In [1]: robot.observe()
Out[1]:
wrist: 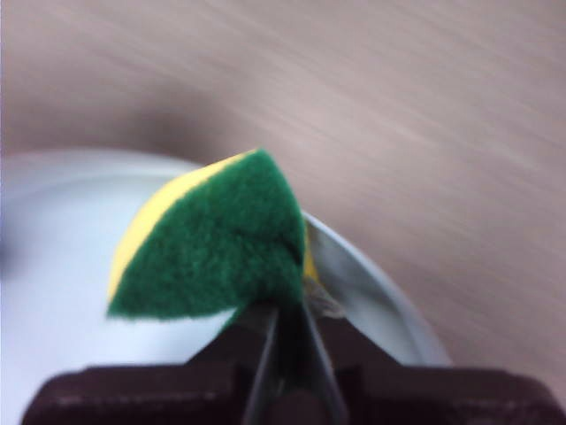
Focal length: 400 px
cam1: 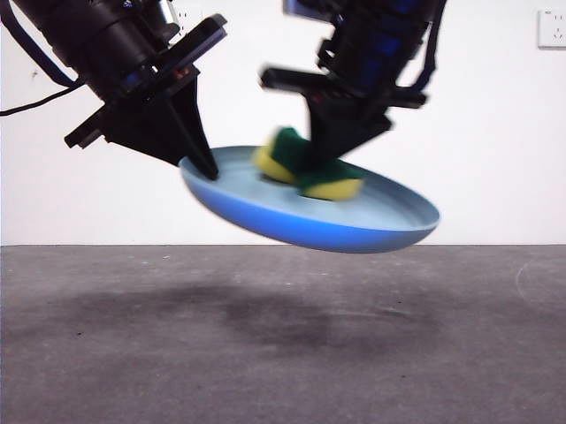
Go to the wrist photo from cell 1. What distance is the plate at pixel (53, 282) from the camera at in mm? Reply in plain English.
I'd estimate 250 mm.
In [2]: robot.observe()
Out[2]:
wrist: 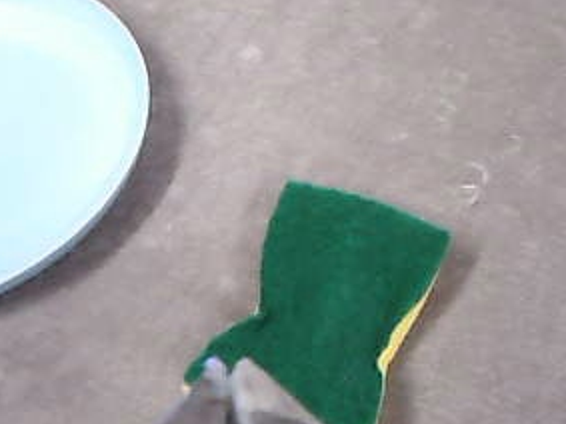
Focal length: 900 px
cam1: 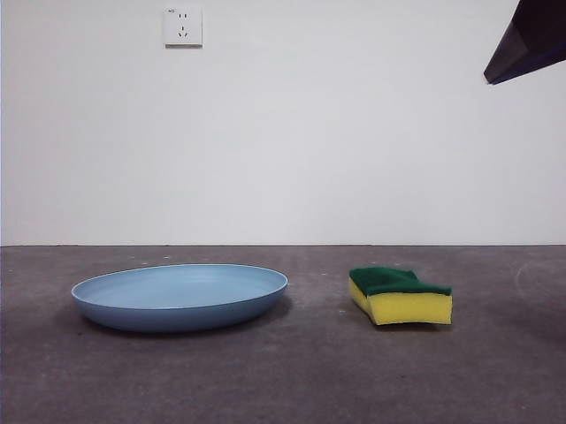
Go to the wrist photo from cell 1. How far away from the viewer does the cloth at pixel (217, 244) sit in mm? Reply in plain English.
The camera is 112 mm from the cloth at pixel (217, 244).
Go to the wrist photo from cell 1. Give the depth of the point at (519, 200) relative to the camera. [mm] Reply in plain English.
About 299 mm from the camera.
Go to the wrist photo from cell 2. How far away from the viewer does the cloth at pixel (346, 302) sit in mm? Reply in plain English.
Looks like 319 mm.
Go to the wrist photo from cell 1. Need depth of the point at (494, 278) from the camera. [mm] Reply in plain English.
About 276 mm from the camera.
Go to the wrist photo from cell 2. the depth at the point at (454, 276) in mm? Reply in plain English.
362 mm, roughly.
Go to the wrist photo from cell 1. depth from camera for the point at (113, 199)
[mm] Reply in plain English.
It's about 269 mm away.
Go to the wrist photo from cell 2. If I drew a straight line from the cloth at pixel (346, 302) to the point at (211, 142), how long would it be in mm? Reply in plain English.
About 125 mm.
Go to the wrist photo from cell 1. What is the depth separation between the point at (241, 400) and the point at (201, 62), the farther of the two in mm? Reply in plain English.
Estimated 260 mm.
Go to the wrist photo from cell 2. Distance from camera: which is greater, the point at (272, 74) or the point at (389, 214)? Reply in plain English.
My answer is the point at (272, 74).
